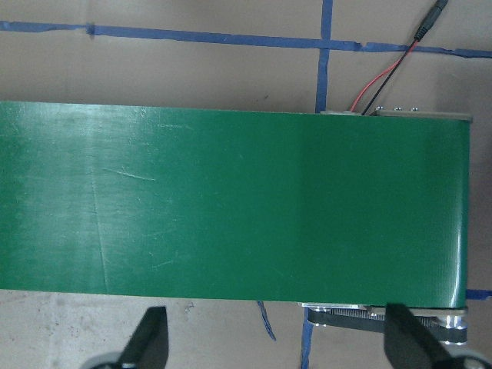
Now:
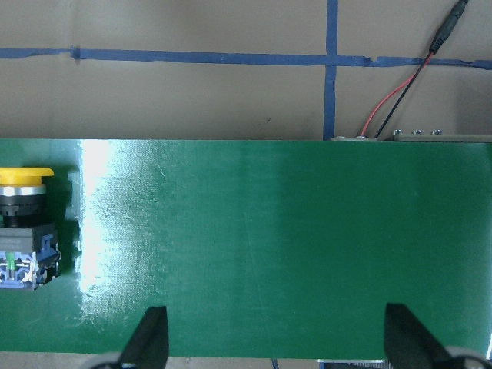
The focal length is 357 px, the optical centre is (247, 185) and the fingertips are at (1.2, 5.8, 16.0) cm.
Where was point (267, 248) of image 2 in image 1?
[266, 207]
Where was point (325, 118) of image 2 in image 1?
[318, 97]
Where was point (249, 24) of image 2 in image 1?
[251, 8]
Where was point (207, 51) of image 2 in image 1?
[211, 32]
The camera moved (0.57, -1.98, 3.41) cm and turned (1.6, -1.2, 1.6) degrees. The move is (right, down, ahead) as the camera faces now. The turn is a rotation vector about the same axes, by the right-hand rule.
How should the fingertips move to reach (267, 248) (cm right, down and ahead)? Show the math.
Match in image 1: (266, 207)
Lens distortion: small
Corrected for the turn = (266, 207) rotated by (-1.6, 1.2, -1.6) degrees = (274, 216)
Parallax in y = 216 − 248 = -32 px
Pixels from centre = 216 − 185 = 31 px
Depth = (focal length × move down − pixels from centre × move ahead) / parallax = (357 × (-1.98) − 31 × 3.41) / (-32) = (-706.86 − 105.71) / (-32) = -812.57 / (-32) = 25.4 cm
Right of the camera = (x − centre x) × depth / focal length = (267 − 247) × 25.4 / 357 = 1.4 cm
Down from the camera = (y − centre y) × depth / focal length = (248 − 185) × 25.4 / 357 = 4.5 cm
Offset = (right, down, depth) − fingertips = (1.4, 4.5, 25.4) − (1.2, 5.8, 16.0) = (0.2, -1.3, 9.4) cm
Between the fingers? no
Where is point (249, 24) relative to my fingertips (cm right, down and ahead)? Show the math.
Match in image 1: (251, 8)
Lens distortion: small
Corrected for the turn = (251, 8) rotated by (-1.6, 1.2, -1.6) degrees = (254, 20)
Parallax in x = 254 − 249 = 5 px, too small to triangulate
Depth by eye ≈ 32.8 cm
Right of the camera = (x − centre x) × depth / focal length = (249 − 247) × 32.8 / 357 = 0.2 cm
Down from the camera = (y − centre y) × depth / focal length = (24 − 185) × 32.8 / 357 = -14.8 cm
Offset = (right, down, depth) − fingertips = (0.2, -14.8, 32.8) − (1.2, 5.8, 16.0) = (-1.0, -20.6, 16.8) cm
Between the fingers? no
